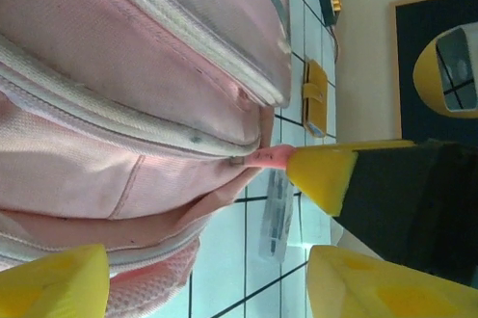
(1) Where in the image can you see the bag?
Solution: <87, 84>
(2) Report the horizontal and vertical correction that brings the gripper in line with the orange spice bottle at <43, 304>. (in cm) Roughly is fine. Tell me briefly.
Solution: No orange spice bottle in view, so I can't say.
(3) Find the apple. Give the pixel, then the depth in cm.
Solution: I can't tell, because I don't see any apple.
